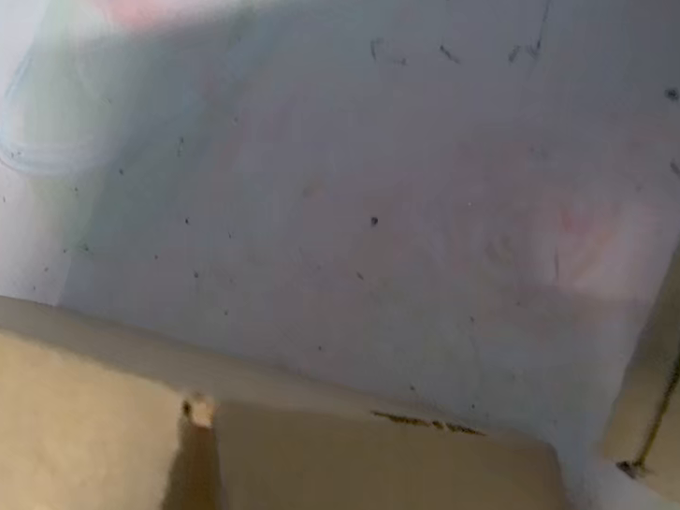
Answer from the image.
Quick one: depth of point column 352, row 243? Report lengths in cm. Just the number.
26
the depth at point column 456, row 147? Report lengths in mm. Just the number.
242
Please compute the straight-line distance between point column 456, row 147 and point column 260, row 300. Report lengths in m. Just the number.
0.10
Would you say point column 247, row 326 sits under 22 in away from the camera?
yes
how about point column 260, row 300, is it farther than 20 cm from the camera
yes
